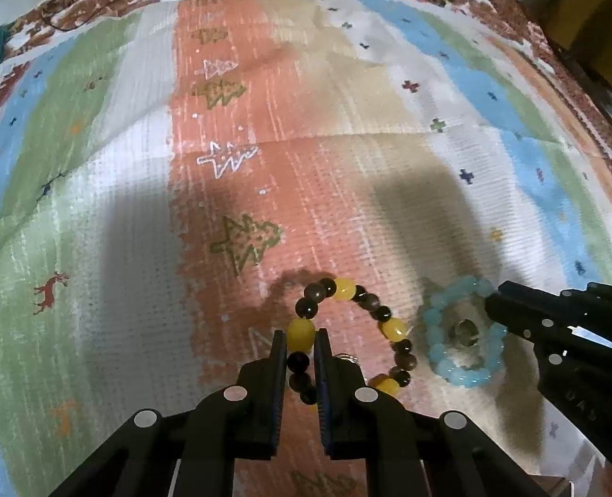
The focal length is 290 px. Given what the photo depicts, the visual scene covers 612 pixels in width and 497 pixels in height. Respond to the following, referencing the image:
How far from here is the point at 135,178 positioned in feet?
0.57

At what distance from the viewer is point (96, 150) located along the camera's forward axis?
0.562 ft

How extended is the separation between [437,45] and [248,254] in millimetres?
447

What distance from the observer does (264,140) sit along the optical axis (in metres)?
0.20

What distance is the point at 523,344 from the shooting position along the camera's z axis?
0.16 metres

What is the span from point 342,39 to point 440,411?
1.301ft

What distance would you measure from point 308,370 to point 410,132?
21.1 cm

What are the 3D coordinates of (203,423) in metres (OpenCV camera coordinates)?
(-0.026, 0.044, 0.061)

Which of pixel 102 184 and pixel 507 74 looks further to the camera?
pixel 507 74

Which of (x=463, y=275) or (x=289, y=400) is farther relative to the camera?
(x=463, y=275)

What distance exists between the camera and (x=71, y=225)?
0.504ft

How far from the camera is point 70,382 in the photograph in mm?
115

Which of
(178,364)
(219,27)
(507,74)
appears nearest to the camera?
(178,364)

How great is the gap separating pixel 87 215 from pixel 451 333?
25.6cm

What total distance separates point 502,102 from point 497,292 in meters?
0.31

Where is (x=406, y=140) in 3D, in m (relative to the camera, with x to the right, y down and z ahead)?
(0.084, -0.092, 0.224)

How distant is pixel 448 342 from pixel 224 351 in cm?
13.4

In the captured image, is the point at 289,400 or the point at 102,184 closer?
the point at 289,400

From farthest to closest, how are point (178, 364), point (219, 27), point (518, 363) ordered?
point (219, 27)
point (518, 363)
point (178, 364)

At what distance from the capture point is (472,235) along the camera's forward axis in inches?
7.69

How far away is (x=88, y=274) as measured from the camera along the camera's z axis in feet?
0.47

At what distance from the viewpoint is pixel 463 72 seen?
0.982 ft

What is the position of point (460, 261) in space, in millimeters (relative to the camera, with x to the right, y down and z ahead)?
(109, 8, 184)
